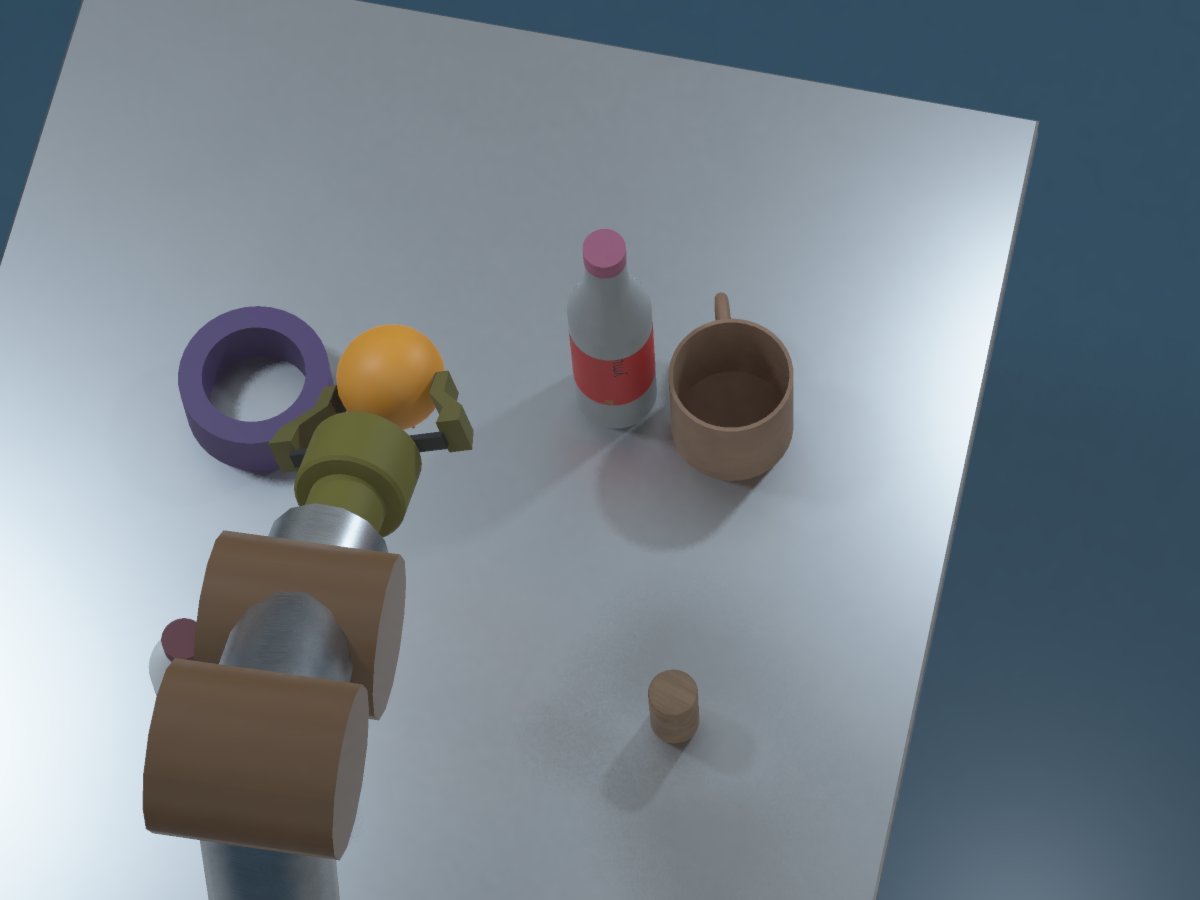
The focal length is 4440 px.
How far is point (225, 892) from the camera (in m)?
2.700
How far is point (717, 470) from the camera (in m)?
3.213
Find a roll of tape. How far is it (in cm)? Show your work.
Pixel: (231, 348)
Opposite edges: (205, 449), (292, 315)
Apparent size = sqrt((292 - 205)^2 + (449 - 315)^2) = 160 px
Physical size ≈ 11.7 cm
Distance from the camera = focal length * physical size / apparent size = 4440 * 11.7 / 160 = 324.7 cm
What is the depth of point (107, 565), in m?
3.218
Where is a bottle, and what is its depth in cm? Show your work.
Pixel: (611, 336)
Opposite edges: (569, 332), (652, 325)
Apparent size = sqrt((652 - 569)^2 + (332 - 325)^2) = 83 px
Physical size ≈ 5.8 cm
Distance from the camera = focal length * physical size / apparent size = 4440 * 5.8 / 83 = 310.3 cm
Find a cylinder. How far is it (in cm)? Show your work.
Pixel: (673, 706)
Opposite edges: (649, 706), (698, 706)
Apparent size = 698 - 649 = 49 px
Physical size ≈ 3.4 cm
Distance from the camera = focal length * physical size / apparent size = 4440 * 3.4 / 49 = 308.1 cm
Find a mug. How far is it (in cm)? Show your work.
Pixel: (731, 397)
Opposite edges: (731, 319), (731, 480)
Apparent size = 480 - 319 = 161 px
Physical size ≈ 11.8 cm
Distance from the camera = focal length * physical size / apparent size = 4440 * 11.8 / 161 = 325.4 cm
